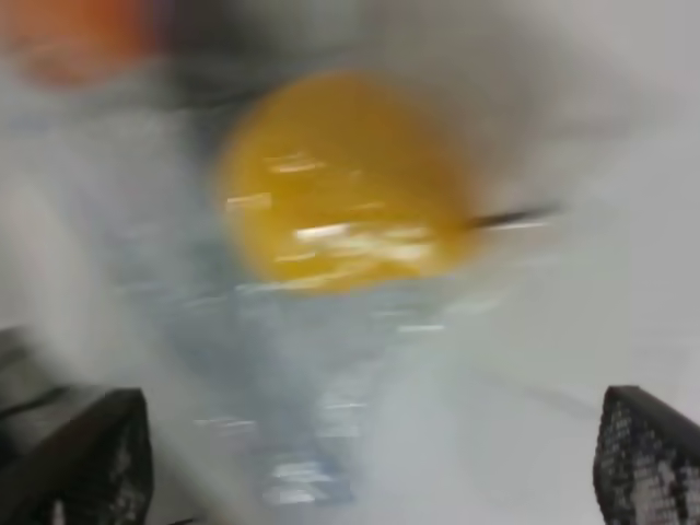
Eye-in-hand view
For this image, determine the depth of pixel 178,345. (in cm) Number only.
33.8
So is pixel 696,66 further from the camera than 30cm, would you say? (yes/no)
No.
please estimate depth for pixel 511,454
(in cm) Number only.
22.4
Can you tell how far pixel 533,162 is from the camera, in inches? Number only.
7.6
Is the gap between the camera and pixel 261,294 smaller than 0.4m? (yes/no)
Yes.
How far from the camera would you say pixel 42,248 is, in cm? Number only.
40.2
